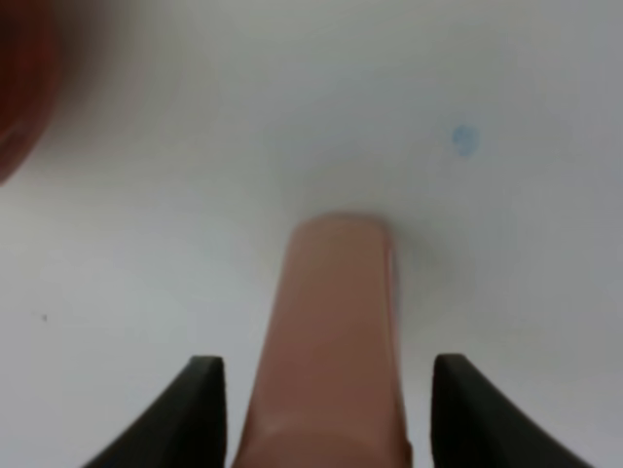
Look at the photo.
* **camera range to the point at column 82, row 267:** 18.1 cm
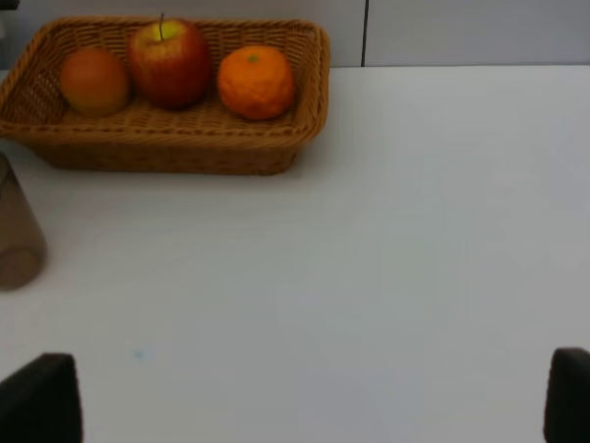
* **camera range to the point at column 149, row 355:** 43.6 cm
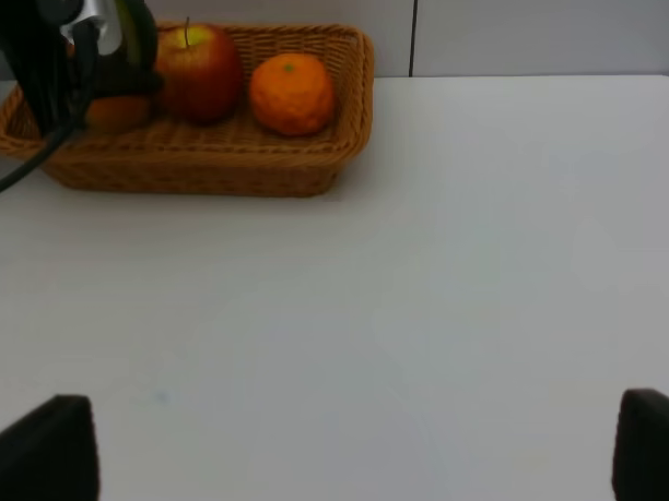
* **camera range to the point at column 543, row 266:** 51.3 cm
